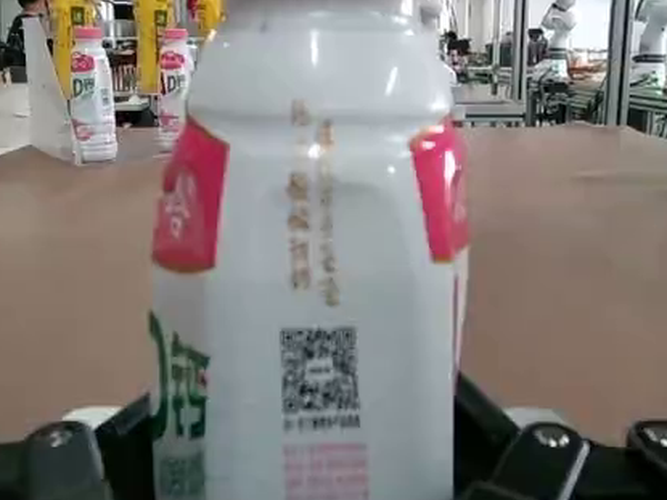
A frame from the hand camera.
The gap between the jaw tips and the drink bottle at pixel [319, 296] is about 68 millimetres.
